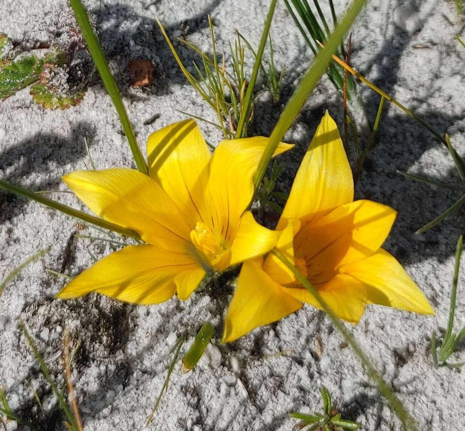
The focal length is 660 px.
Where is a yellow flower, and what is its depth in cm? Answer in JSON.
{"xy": [174, 214], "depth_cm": 12.3}
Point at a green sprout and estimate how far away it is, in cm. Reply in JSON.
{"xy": [229, 81], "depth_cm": 14.8}
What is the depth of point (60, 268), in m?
0.144
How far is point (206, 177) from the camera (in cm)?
12.1
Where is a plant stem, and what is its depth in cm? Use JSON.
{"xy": [390, 99], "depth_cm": 13.3}
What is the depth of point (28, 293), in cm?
14.1
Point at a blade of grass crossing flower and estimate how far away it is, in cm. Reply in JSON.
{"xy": [355, 347], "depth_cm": 9.5}
